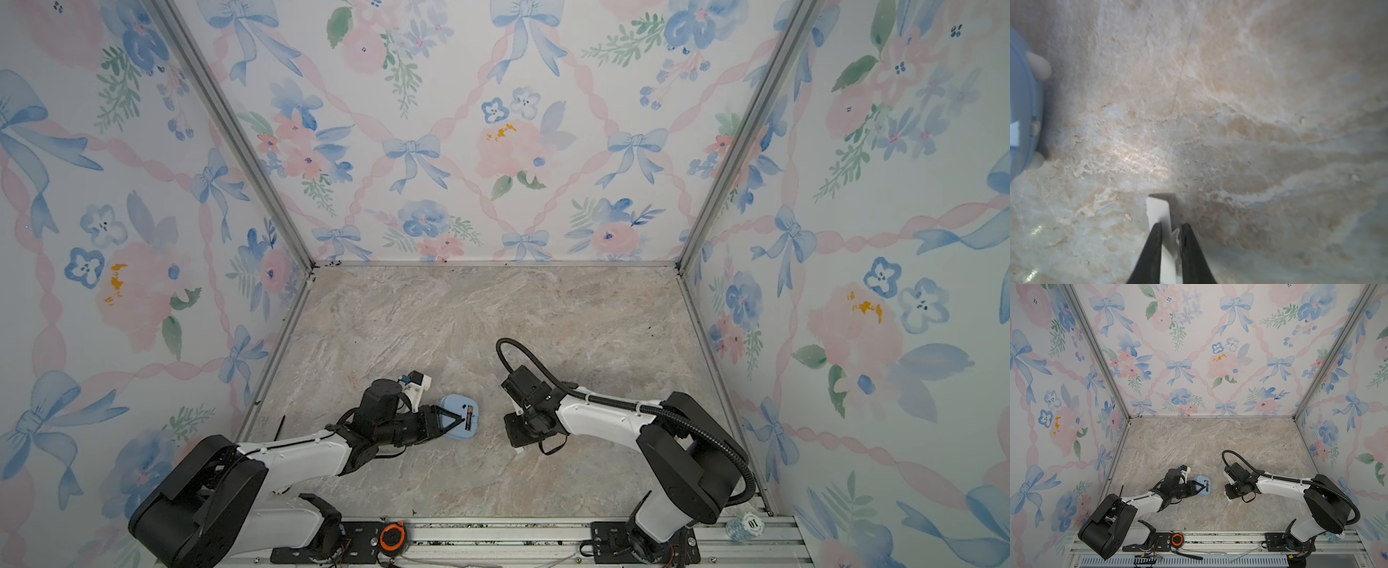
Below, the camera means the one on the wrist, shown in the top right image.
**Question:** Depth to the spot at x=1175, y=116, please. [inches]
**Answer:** About 3.3 in.

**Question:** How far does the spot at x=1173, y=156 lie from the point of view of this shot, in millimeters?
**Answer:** About 89 mm.

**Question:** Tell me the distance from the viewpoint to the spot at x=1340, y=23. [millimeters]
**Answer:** About 73 mm.

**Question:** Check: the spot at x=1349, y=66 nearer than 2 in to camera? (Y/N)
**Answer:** N.

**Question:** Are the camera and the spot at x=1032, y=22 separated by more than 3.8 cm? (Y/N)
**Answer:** Y.

